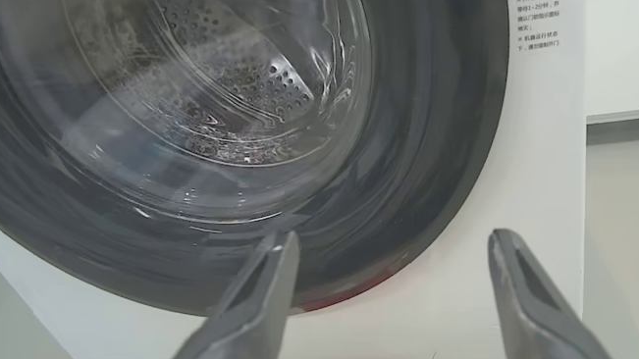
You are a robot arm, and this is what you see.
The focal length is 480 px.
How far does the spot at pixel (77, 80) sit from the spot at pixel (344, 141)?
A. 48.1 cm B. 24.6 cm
B

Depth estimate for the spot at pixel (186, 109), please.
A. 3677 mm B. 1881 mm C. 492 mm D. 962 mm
C

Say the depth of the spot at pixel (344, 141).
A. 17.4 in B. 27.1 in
A

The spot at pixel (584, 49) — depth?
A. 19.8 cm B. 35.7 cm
B

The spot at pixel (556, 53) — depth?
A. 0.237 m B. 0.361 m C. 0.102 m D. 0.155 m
B

